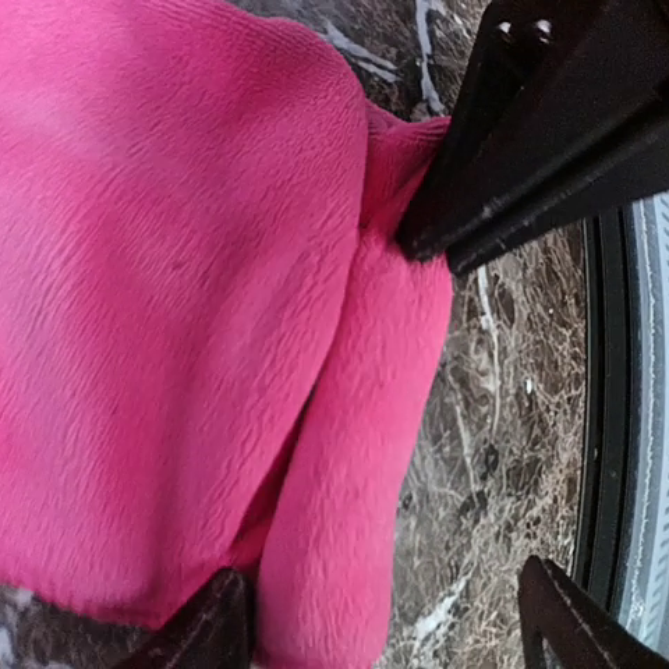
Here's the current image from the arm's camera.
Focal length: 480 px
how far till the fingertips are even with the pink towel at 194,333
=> About 2 centimeters along the axis.
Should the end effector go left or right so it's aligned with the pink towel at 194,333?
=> Looks like left.
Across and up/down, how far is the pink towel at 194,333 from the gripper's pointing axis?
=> The gripper should go 4 centimeters left and 5 centimeters up.
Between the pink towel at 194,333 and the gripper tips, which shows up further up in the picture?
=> In the picture, the pink towel at 194,333 appears further up.
